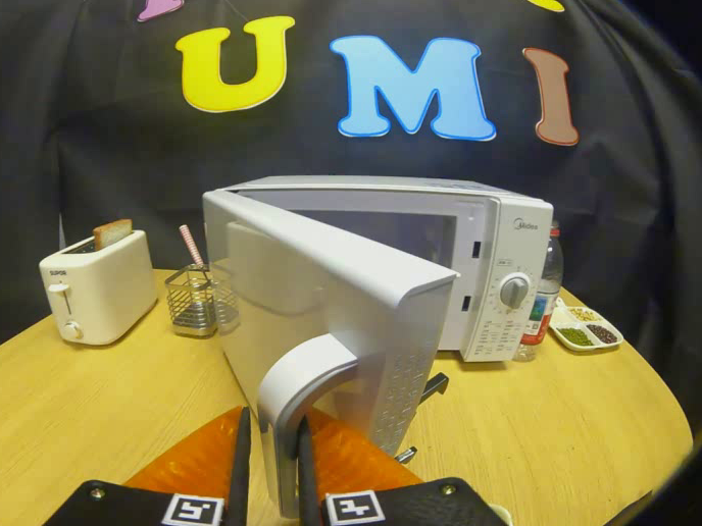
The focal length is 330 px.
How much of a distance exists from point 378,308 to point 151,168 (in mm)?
817

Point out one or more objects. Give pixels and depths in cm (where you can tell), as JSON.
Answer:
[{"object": "white toaster", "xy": [97, 287], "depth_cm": 37.0}, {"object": "white microwave", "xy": [488, 256], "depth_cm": 34.9}, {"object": "round wooden table", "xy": [48, 408], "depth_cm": 24.2}, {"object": "bottle", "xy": [541, 296], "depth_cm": 38.2}, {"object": "wire holder", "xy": [201, 300]}]

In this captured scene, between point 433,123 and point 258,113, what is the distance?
38.2 centimetres

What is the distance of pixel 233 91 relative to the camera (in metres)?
0.65

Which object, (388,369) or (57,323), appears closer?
(388,369)

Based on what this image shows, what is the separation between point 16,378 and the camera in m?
0.27

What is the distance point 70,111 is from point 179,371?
89.7 cm

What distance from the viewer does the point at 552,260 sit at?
1.227 ft

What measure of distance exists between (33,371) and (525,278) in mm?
675

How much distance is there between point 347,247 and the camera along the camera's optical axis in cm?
14.1

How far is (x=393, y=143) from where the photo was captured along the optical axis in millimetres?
675

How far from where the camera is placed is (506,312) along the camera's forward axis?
36.6 centimetres

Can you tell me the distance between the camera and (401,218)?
0.38 meters

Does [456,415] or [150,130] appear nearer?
[456,415]

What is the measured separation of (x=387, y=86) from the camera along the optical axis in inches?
24.75

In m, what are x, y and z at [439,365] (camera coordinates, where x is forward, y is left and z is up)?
(0.407, -0.120, -0.148)

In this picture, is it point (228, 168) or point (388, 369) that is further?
point (228, 168)

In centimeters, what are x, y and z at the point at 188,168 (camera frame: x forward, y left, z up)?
(70.1, 37.5, 26.7)
